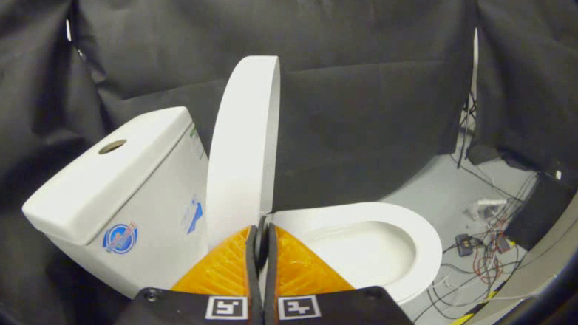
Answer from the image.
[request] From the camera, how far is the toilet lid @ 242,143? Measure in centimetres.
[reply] 12.9 cm
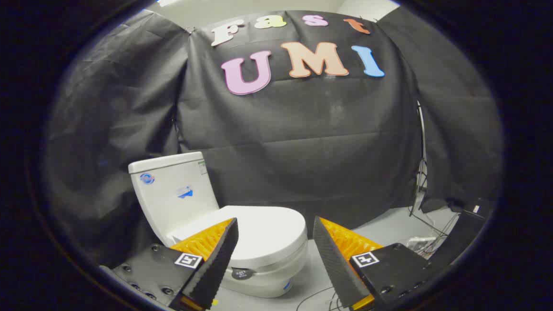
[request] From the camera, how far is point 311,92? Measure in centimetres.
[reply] 80.4 cm
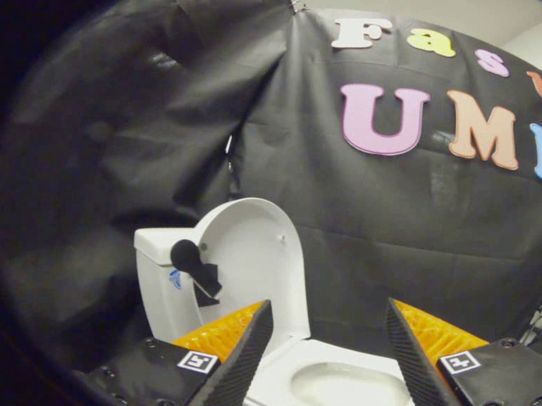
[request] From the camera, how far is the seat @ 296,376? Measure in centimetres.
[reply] 34.3 cm
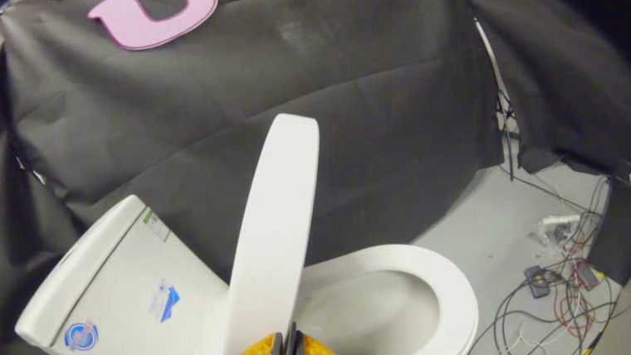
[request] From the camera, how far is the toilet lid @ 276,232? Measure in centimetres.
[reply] 12.5 cm
